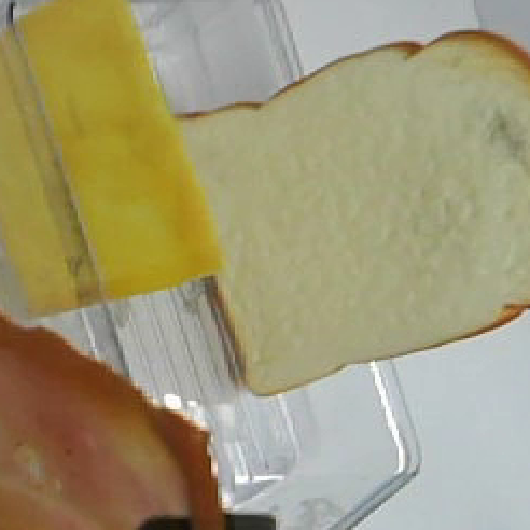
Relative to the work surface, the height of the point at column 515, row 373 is 0.0 in.
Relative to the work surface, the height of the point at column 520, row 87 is 5.0 in.
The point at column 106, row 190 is 2.5 in above the work surface.
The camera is 10.2 in above the work surface.
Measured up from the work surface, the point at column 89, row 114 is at 2.6 in.
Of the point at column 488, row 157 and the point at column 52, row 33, the point at column 488, row 157 is higher.
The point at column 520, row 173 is 4.8 in above the work surface.
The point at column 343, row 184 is 2.7 in above the work surface.
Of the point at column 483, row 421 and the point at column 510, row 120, the point at column 483, row 421 is lower.
